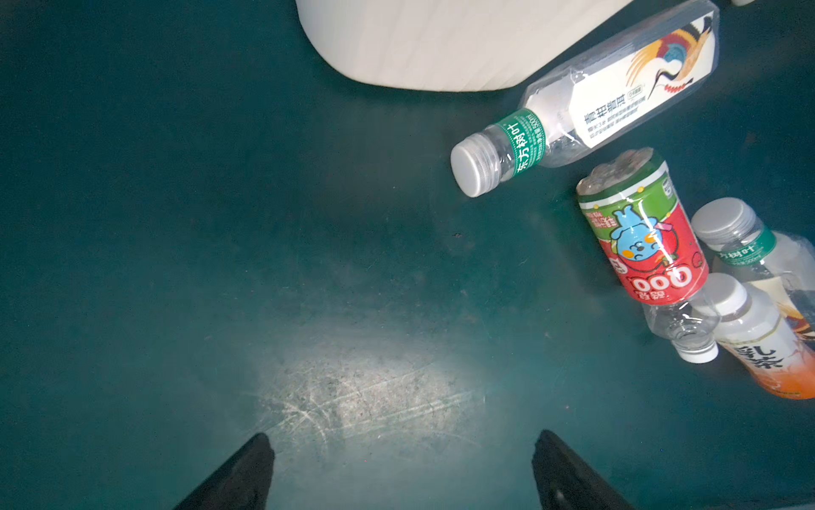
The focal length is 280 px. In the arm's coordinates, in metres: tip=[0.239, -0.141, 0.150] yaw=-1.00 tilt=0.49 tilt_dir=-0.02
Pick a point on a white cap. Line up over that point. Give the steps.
White cap: pixel (473, 156)
Where the gripper would land: (355, 325)
Offset right in the image ≈ 0.081 m
Offset up in the image ≈ 0.117 m
Image right, in the arm's axes = (cos(yaw), sin(yaw)) = (cos(-1.00), sin(-1.00)) = (0.540, -0.841)
Image up, in the arm's axes = (-sin(yaw), cos(yaw)) = (0.841, 0.540)
Move = offset right × image right + offset up × image up = 0.081 × (0.540, -0.841) + 0.117 × (0.841, 0.540) = (0.142, -0.005) m
New position = tip + move = (0.239, -0.141) + (0.142, -0.005) = (0.381, -0.146) m
Distance to move = √(0.142² + (-0.005)²) = 0.142 m
Lined up to begin with (within 0.02 m)? 0.142 ≥ 0.02, so no
